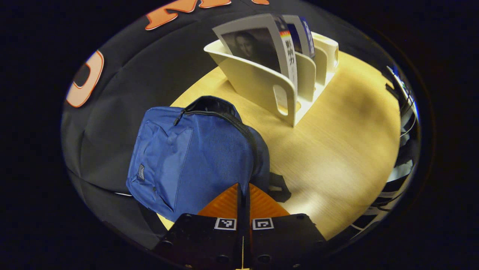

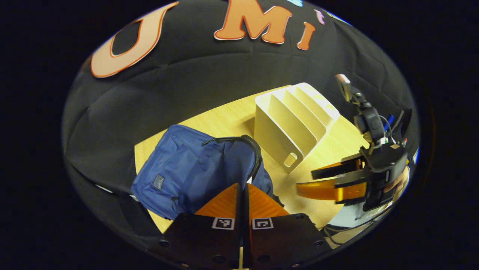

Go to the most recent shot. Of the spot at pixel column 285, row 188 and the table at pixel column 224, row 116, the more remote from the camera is the table at pixel column 224, row 116.
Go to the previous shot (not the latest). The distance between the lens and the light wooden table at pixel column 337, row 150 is 16.9 centimetres.
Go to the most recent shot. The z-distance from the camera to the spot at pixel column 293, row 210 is 26.4 centimetres.
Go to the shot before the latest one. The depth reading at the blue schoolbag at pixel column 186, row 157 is 20.1 centimetres.
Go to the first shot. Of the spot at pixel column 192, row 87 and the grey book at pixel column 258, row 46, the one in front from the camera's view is the grey book at pixel column 258, row 46.
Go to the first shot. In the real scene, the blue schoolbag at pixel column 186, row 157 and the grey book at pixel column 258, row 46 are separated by 25.3 centimetres, point to point.
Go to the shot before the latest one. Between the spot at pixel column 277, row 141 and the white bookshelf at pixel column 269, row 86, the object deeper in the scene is the spot at pixel column 277, row 141.
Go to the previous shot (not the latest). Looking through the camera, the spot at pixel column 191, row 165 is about 19.2 centimetres away.
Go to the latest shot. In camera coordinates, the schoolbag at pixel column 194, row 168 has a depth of 29.1 centimetres.
